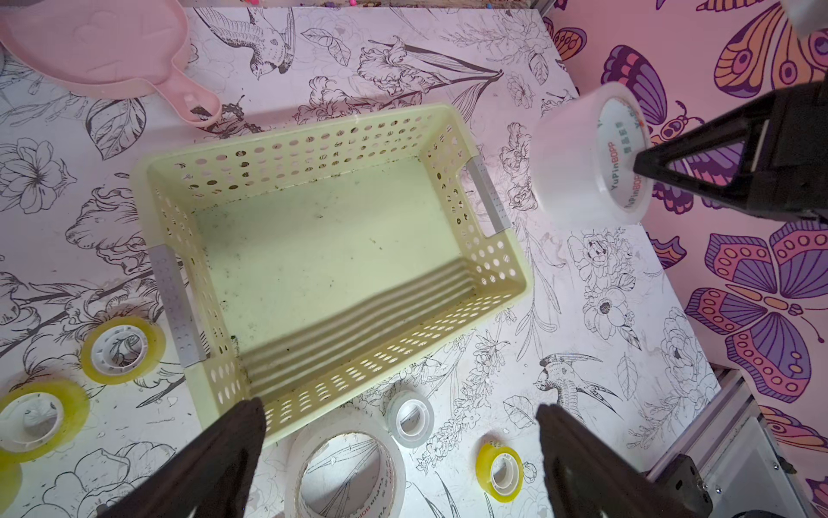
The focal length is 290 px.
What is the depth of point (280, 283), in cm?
28.9
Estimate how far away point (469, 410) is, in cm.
32.6
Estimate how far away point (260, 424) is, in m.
0.096
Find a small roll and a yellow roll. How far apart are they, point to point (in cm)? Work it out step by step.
Small roll: pixel (409, 416), depth ≈ 30.1 cm
Yellow roll: pixel (498, 462), depth ≈ 31.8 cm
Offset across the image ≈ 11.4 cm
Depth offset = 31.8 - 30.1 = 1.7 cm
Distance = sqrt(offset across the image^2 + depth offset^2) = sqrt(11.4^2 + 1.7^2) = 11.5 cm
